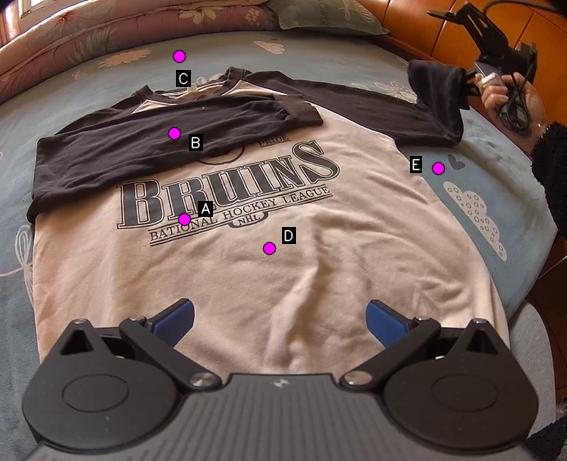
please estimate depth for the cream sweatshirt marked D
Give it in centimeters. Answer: about 21.0 cm
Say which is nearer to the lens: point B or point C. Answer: point B
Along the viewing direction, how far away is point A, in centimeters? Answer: about 21.9 cm
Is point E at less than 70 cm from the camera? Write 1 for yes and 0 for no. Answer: 1
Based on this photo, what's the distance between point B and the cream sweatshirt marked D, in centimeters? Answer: about 19.8 cm
